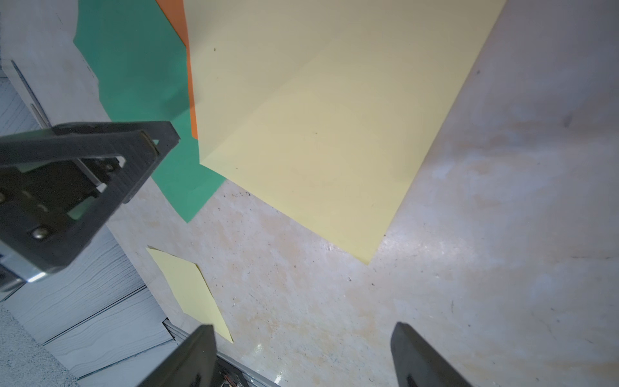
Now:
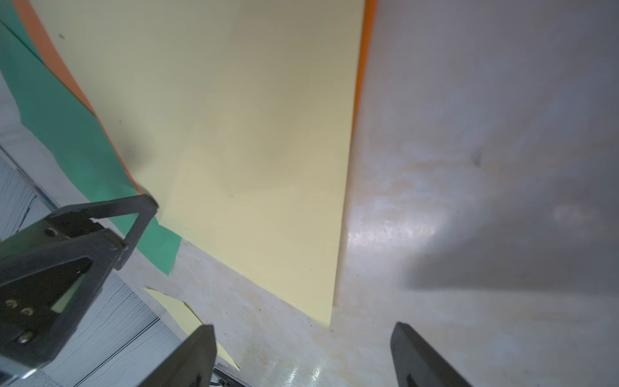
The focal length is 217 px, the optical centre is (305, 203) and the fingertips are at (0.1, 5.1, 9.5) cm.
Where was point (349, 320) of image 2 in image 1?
[397, 272]
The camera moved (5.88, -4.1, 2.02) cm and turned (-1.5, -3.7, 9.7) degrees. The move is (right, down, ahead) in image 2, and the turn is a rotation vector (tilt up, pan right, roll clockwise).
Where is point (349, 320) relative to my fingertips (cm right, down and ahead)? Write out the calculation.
In image 1: (397, 272)
Lens distortion: small
Without the rotation = (397, 272) rotated by (1.5, 3.7, -9.7) degrees = (423, 250)
Parallax in x = 423 - 349 = 74 px
Pixels from centre = 423 - 305 = 118 px
Depth = (focal length * move right - pixels from centre * move ahead) / parallax = (217 * 5.88 - 118 * 2.02) / 74 = (1275.96 - 238.36) / 74 = 1037.6 / 74 = 14.0 cm
Right of the camera: about 2.9 cm
Down from the camera: about 7.0 cm
From the fingertips = (right, down, depth) - fingertips = (2.9, 7.0, 14.0) - (0.1, 5.1, 9.5) = (2.8, 1.9, 4.5) cm
Is that point where the fingertips would close? no
